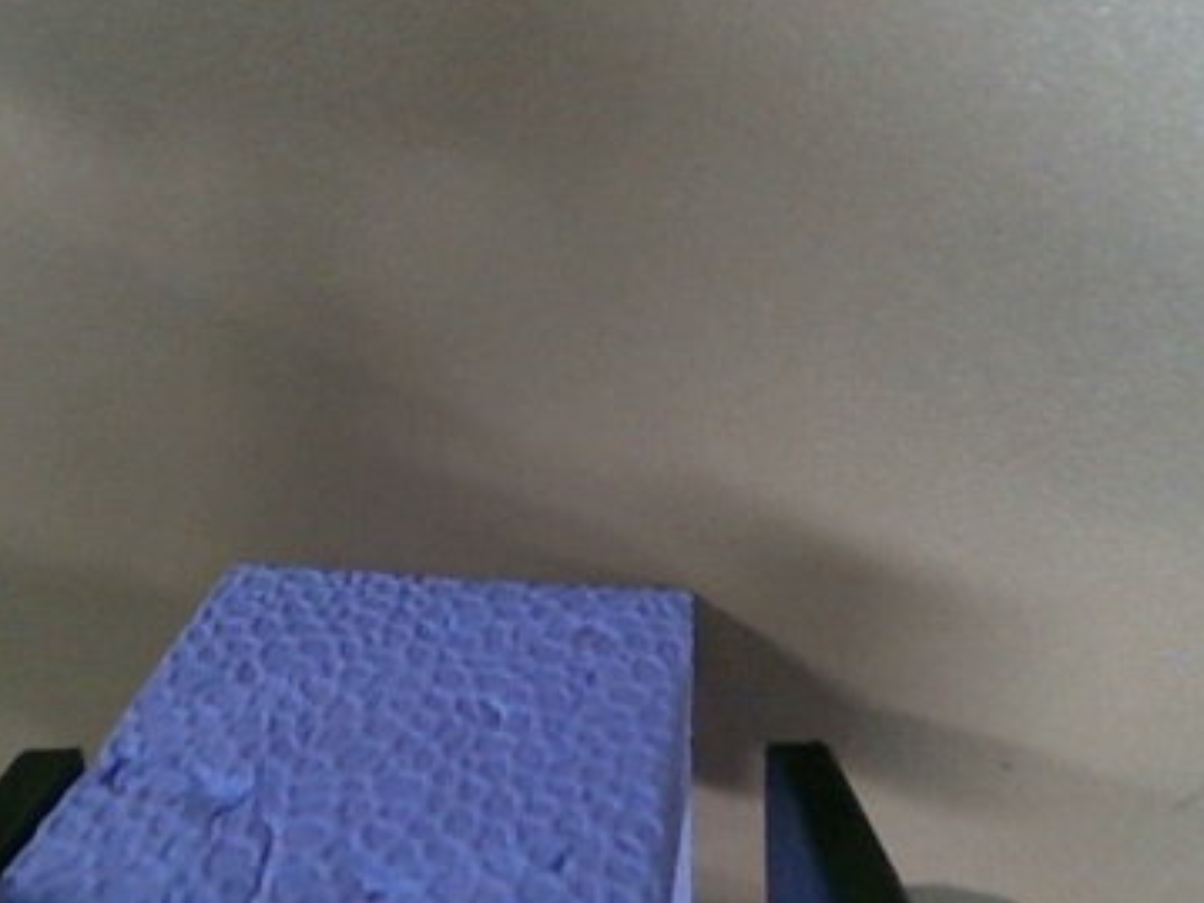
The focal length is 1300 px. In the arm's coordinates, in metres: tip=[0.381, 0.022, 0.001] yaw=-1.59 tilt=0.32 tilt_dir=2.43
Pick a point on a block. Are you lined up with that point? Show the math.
Block: pixel (367, 857)
Spot straight below the gripper: (441, 746)
Offset right in the picture ≈ 0.005 m, ignoring height (the point only appears left of the landing spot because of the viewpoint)
Offset up in the picture ≈ 0.027 m, ignoring height (the point only appears below the landing spot because of the viewpoint)
Picture right, in the arm's axes = (cos(yaw), sin(yaw)) = (cos(-1.59), sin(-1.59)) = (-0.019, -1.000)
Picture up, in the arm's axes = (-sin(yaw), cos(yaw)) = (1.000, -0.019)
Move = offset right * picture right + offset up * picture up = 0.005 * (-0.019, -1.000) + 0.027 * (1.000, -0.019) = (0.027, -0.006) m
Target = tip + move = (0.381, 0.022) + (0.027, -0.006) = (0.408, 0.016) m
Distance to move = sqrt(0.027^2 + (-0.006)^2) = 0.028 m
Lined up (within 0.02 m)? 0.028 >= 0.02, so no
